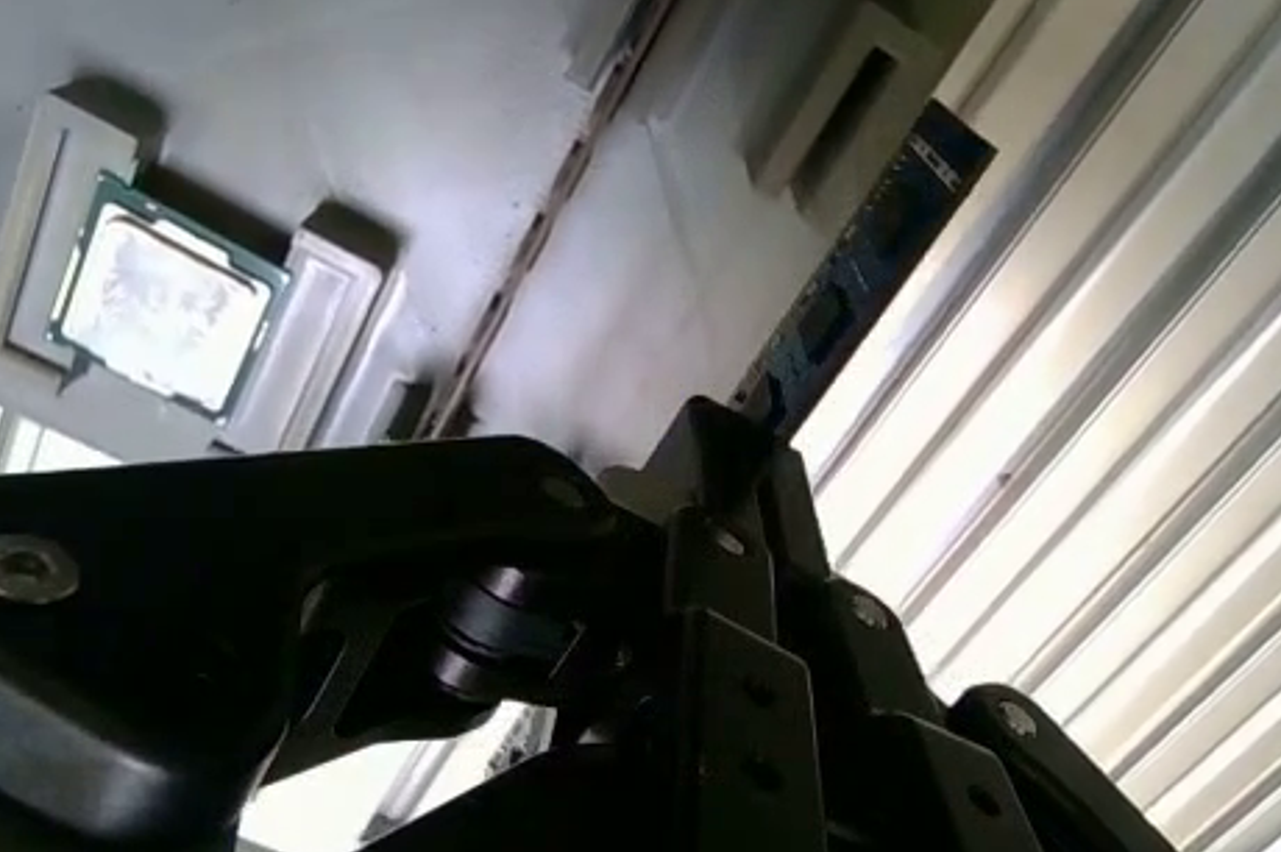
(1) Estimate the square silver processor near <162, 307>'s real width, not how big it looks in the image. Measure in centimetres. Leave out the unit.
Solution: 3.5
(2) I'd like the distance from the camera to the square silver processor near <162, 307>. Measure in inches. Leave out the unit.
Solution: 8.1
